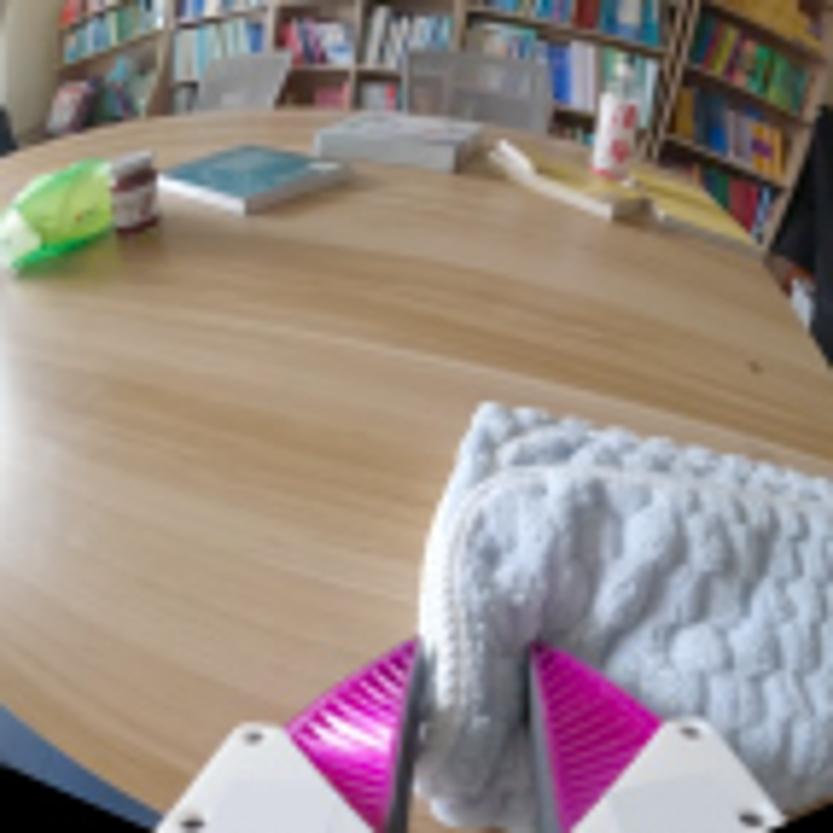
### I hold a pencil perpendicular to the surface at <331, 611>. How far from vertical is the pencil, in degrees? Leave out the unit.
0

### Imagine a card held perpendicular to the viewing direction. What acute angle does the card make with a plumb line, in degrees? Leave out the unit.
43

